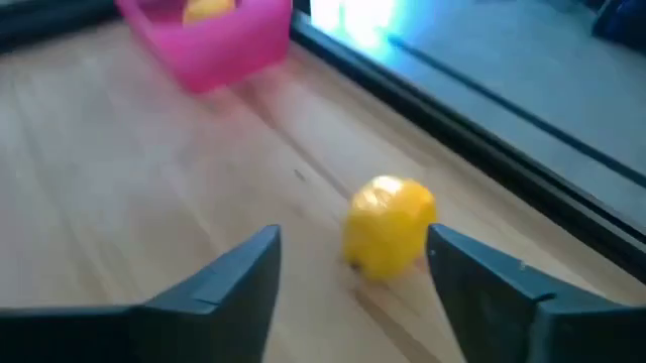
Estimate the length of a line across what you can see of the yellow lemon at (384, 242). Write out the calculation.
True size ≈ 5.7 cm
Opposite edges: (375, 278), (403, 179)
Size in pixels = √((403 - 375)² + (278 - 179)²) = 103 px
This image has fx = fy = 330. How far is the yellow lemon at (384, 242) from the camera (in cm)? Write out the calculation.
Distance from the camera = focal length · true size / size in pixels = 330 · 5.7 / 103 = 18.3 cm
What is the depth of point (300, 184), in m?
0.24
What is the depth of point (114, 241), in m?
0.21
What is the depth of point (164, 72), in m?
0.32
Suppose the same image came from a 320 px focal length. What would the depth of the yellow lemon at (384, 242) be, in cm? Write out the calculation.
Distance from the camera = focal length · true size / size in pixels = 320 · 5.7 / 103 = 17.7 cm
